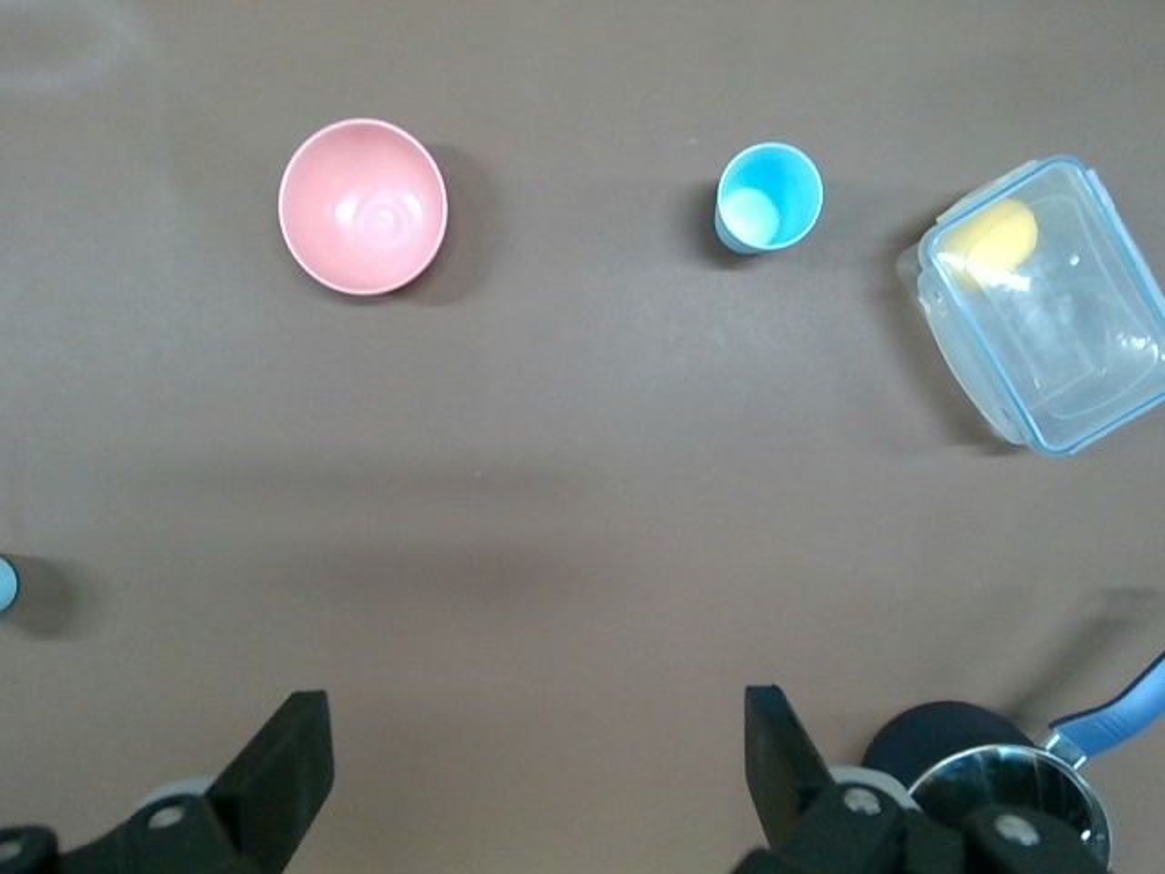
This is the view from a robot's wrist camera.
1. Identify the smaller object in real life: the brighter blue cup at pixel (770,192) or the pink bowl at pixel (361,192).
The brighter blue cup.
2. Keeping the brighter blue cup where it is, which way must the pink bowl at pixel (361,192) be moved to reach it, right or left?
Right.
